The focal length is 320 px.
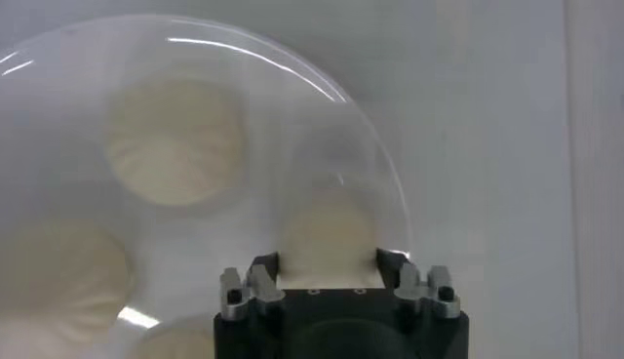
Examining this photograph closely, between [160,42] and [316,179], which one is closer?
[160,42]

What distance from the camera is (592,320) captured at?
32.5cm

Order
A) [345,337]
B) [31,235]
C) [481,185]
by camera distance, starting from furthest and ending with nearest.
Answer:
[481,185] > [31,235] > [345,337]

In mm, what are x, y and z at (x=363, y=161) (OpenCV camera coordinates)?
(36, -18, 240)

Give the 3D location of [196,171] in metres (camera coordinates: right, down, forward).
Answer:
(-0.080, -0.010, 0.217)

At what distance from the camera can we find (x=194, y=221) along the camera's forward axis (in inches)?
8.62

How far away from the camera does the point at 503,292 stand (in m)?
0.295

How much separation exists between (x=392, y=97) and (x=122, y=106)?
0.638ft

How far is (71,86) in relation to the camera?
0.610 feet

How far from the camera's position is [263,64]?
0.213 metres

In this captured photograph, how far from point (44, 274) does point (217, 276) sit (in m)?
0.102

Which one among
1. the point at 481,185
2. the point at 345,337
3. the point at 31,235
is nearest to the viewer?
the point at 345,337

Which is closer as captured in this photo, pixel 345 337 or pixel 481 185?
pixel 345 337

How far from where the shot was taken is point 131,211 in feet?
0.681

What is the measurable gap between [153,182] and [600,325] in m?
0.442

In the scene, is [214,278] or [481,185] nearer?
[214,278]

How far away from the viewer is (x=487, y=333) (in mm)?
290

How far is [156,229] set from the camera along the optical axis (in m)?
0.213

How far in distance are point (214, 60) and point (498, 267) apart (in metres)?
0.294

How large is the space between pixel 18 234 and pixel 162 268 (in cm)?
8.3

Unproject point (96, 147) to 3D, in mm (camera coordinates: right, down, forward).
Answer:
(-136, -23, 199)

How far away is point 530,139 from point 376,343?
0.269 meters

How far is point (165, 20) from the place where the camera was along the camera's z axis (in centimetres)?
19.1
